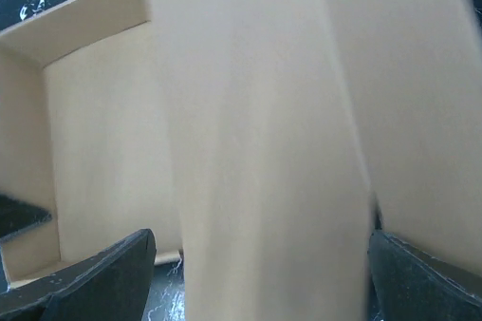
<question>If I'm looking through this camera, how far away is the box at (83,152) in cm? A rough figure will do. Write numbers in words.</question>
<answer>Forty-one centimetres</answer>
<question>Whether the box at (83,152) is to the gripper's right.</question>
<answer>No</answer>
